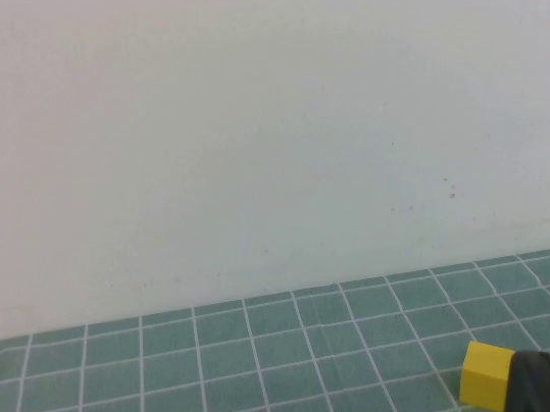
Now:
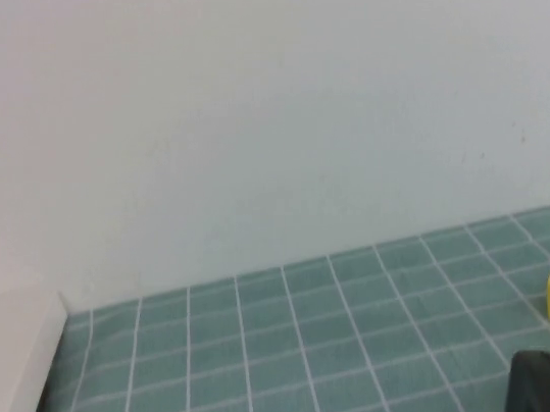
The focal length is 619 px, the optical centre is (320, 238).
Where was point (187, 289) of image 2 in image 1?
[85, 327]
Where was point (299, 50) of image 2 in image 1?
[227, 94]
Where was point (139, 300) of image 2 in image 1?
[29, 338]
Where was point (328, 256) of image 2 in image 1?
[243, 300]
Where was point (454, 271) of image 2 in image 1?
[371, 333]
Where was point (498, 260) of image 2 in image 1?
[415, 323]
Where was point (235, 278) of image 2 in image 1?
[140, 319]
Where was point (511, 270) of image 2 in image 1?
[427, 337]
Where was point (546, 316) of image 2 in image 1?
[457, 397]
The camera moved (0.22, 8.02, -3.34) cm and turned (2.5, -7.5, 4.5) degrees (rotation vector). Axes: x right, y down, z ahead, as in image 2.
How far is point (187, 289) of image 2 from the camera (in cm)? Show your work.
Match in image 1: (85, 327)
Lens distortion: small
Corrected for the turn = (85, 327) rotated by (-2.5, 7.5, -4.5) degrees = (181, 365)
Shift in y = 365 - 289 = 76 px
Pixels from centre = 365 - 238 = 127 px
Depth = (focal length * move down - pixels from centre * move ahead) / shift = (619 * 8.02 - 127 * (-3.34)) / 76 = (4964.38 - (-424.18)) / 76 = 5388.56 / 76 = 70.9 cm
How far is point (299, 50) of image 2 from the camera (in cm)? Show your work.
Match in image 1: (227, 94)
Lens distortion: small
Corrected for the turn = (227, 94) rotated by (-2.5, 7.5, -4.5) degrees = (299, 128)
Shift in y = 128 - 50 = 78 px
Pixels from centre = 128 - 238 = -110 px
Depth = (focal length * move down - pixels from centre * move ahead) / shift = (619 * 8.02 - (-110) * (-3.34)) / 78 = (4964.38 - 367.4) / 78 = 4596.98 / 78 = 58.9 cm
